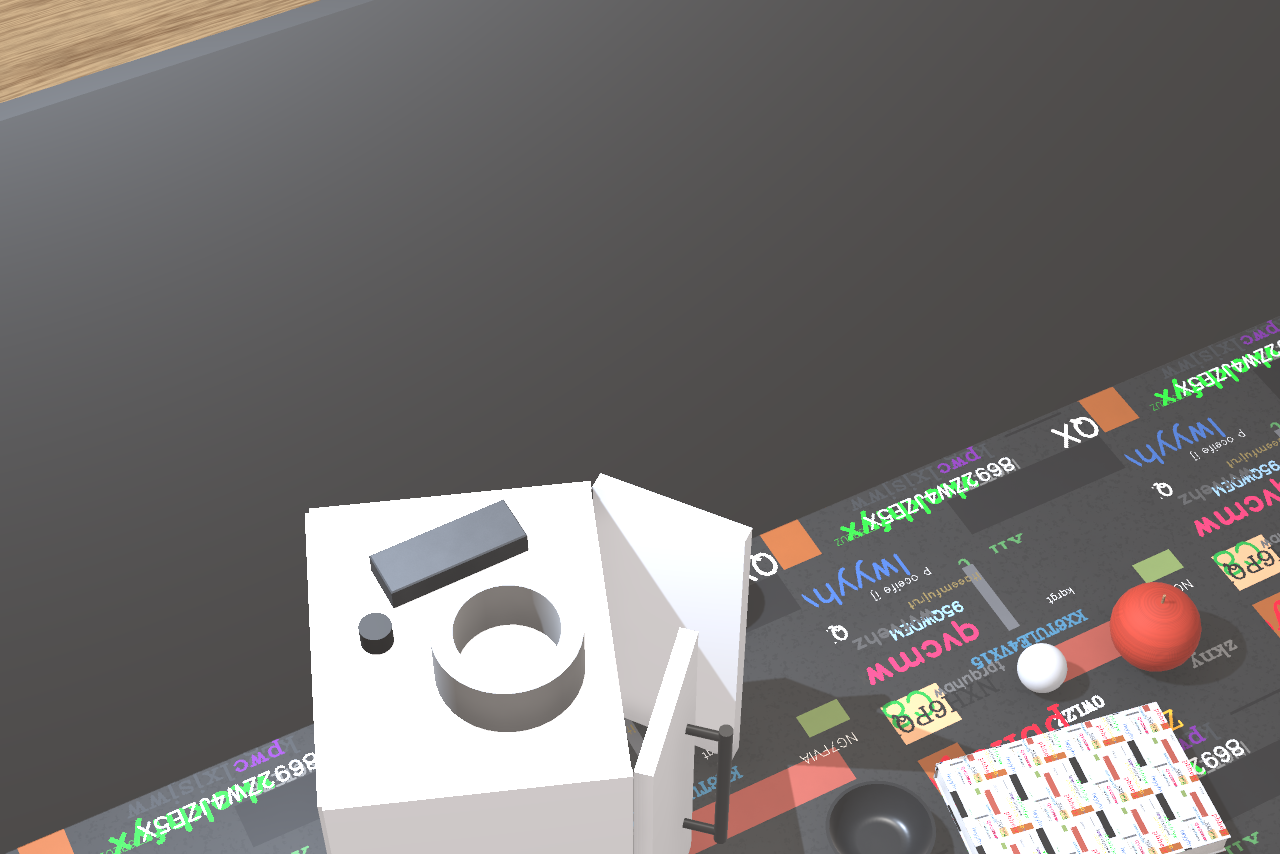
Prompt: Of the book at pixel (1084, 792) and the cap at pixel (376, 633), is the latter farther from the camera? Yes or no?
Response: no

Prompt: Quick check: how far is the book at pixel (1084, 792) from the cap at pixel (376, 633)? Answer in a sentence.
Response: distance from the book at pixel (1084, 792) to the cap at pixel (376, 633) is roughly 2.1 feet

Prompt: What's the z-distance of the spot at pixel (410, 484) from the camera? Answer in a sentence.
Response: Measured from the camera, the spot at pixel (410, 484) is 7.7 feet away.

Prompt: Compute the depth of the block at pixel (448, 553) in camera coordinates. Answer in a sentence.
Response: Relative to the camera, the block at pixel (448, 553) sits at a depth of 5.5 feet.

